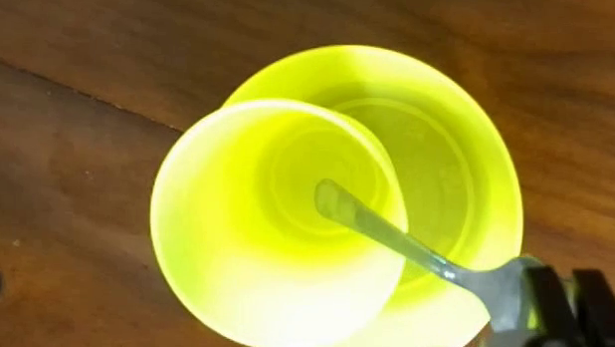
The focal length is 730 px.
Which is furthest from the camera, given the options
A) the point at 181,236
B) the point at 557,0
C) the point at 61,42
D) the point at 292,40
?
the point at 61,42

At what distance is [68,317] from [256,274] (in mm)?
127

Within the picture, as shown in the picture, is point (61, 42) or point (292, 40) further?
point (61, 42)

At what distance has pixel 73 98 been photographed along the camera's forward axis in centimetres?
33.0

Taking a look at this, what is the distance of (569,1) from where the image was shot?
0.275 metres

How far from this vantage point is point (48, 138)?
33.5 cm

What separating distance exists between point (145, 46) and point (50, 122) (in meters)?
0.054

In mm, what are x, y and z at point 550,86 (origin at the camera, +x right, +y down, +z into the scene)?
(95, -35, 280)

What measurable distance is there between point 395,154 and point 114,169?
0.121 meters

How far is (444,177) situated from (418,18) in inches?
2.48

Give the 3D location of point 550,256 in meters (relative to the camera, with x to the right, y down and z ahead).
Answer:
(0.100, 0.034, 0.289)

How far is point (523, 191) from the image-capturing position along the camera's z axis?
0.289 metres

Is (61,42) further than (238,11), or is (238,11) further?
(61,42)

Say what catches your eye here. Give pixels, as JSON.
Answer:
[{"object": "spoon", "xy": [399, 240]}]

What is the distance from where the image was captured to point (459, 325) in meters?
0.255

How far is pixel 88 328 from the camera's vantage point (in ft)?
1.131

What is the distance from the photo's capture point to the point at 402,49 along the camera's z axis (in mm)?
293

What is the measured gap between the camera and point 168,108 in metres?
0.320
